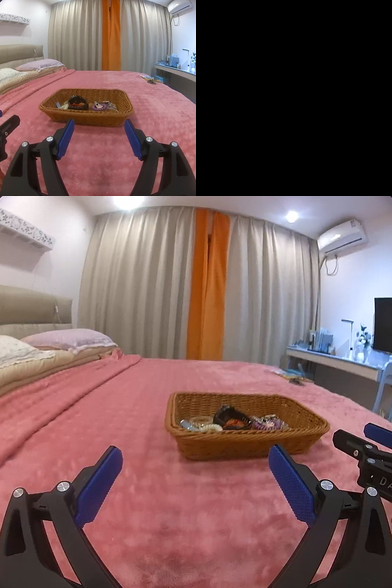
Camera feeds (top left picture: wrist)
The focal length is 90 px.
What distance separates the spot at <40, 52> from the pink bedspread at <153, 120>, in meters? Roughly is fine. About 2.03 meters.
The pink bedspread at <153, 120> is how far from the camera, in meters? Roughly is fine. Looks like 0.27 meters.
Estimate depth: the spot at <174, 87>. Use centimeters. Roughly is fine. It's roughly 157 centimeters from the lens.
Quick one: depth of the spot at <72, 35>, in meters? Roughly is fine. Looks like 1.75 meters.
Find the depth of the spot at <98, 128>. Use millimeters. I'd say 255 millimeters.
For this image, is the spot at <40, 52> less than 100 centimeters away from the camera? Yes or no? No.
